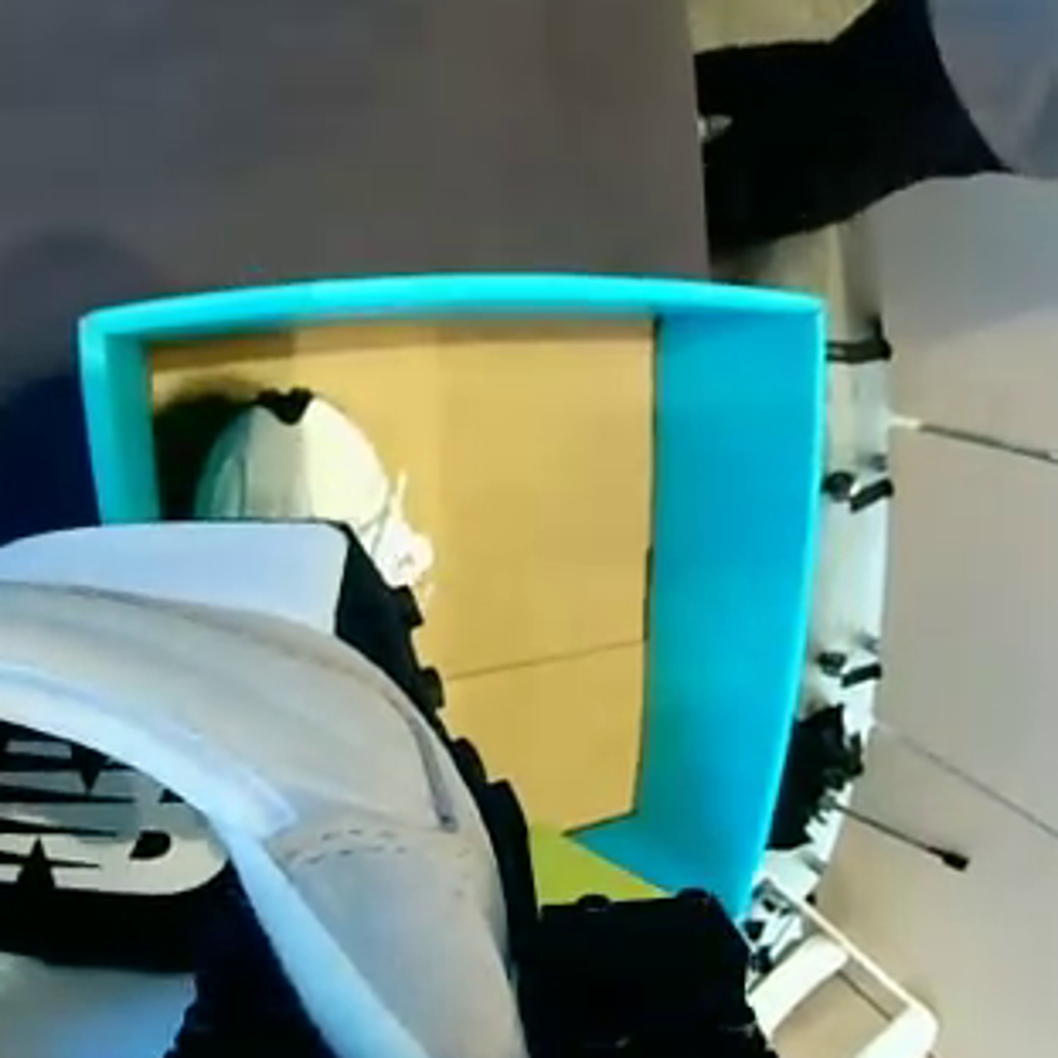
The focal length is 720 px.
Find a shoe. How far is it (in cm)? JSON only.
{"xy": [294, 460], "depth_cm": 29.7}
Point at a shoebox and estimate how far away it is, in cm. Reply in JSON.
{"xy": [597, 440], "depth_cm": 41.3}
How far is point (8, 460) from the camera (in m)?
0.307
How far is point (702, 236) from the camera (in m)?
0.406
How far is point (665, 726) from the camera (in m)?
0.462
